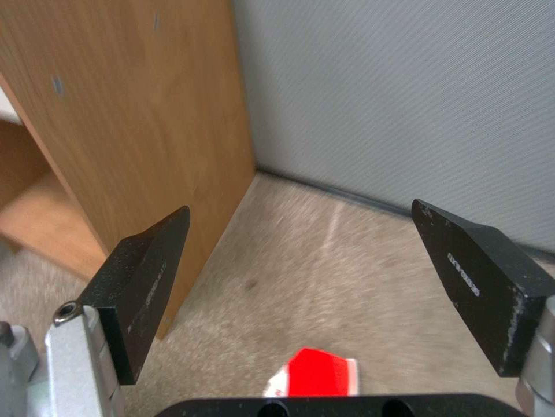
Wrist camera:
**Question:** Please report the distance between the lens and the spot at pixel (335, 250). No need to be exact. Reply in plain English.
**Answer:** The depth is 19 inches.

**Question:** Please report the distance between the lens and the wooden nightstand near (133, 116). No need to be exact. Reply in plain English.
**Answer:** I'd estimate 12 inches.

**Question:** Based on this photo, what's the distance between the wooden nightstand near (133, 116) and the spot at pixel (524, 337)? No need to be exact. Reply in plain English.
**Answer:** Estimated: 13 inches.

